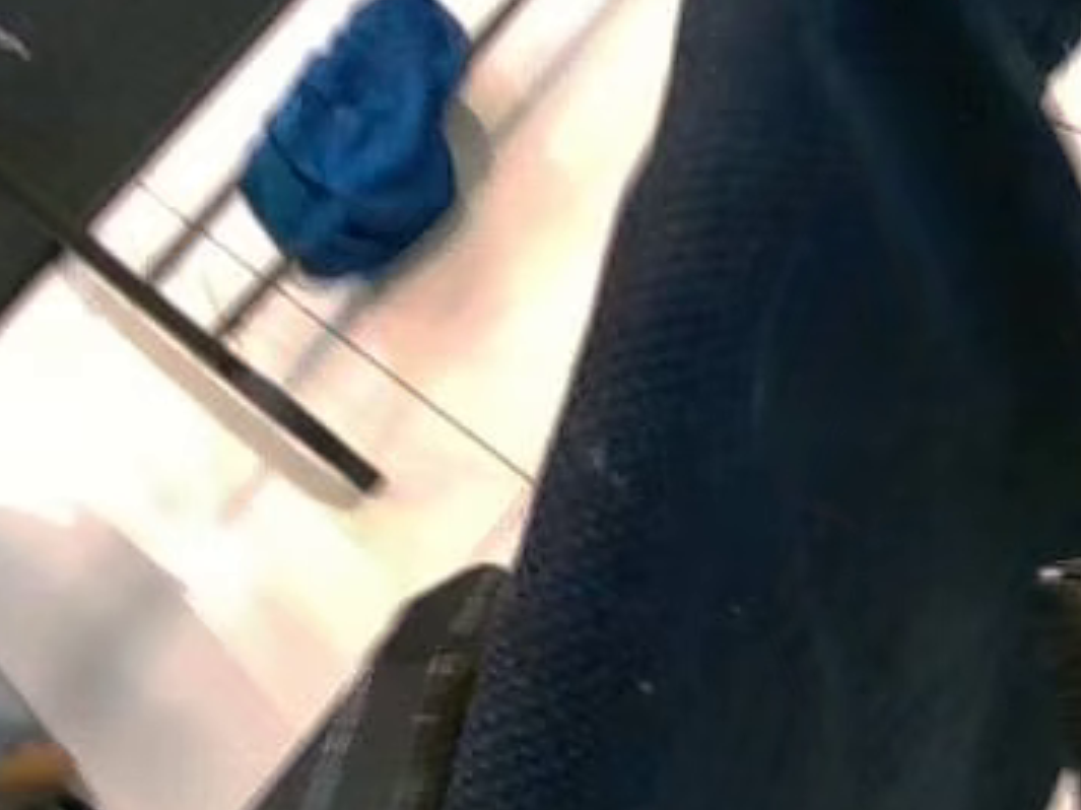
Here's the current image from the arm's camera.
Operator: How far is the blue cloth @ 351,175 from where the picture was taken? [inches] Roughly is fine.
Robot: The camera is 42 inches from the blue cloth @ 351,175.
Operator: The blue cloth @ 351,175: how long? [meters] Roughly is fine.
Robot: Approximately 0.25 meters.
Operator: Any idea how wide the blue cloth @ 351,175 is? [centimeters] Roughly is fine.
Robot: 16 centimeters, roughly.
